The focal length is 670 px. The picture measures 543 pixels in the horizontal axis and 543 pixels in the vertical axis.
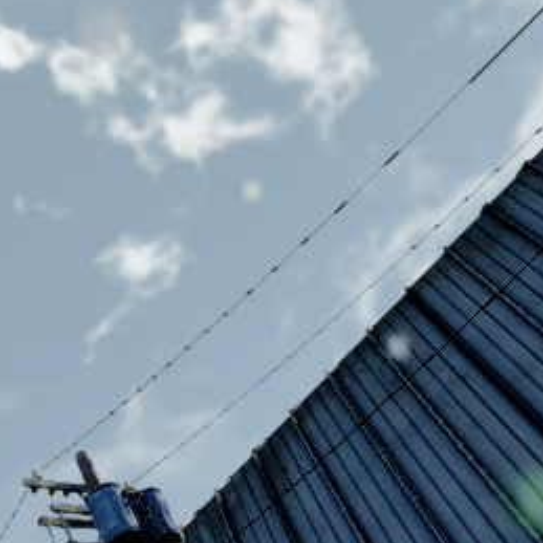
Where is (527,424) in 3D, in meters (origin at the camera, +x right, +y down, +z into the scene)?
(5.06, 3.02, 12.97)

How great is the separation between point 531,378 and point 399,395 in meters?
3.15

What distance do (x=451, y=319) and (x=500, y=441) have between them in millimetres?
3167

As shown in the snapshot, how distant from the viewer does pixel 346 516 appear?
14.6m

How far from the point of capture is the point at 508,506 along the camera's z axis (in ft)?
40.5

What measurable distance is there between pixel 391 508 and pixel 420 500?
0.72m

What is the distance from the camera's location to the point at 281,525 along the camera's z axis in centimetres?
1589

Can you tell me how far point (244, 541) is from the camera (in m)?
16.4

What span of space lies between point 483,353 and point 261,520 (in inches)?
265

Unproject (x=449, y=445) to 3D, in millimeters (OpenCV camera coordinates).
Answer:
(3761, 3643, 13896)

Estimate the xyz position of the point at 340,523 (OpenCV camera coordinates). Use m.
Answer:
(1.56, 5.54, 14.82)

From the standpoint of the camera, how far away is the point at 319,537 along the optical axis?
15.0 meters

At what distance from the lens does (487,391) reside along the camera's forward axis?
45.6ft

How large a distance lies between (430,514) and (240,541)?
5.26 meters

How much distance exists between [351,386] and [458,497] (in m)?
4.02

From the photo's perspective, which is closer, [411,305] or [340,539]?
[340,539]

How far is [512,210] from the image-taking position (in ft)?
51.4

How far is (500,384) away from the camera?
13.6 meters

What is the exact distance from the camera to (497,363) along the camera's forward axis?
14.0m
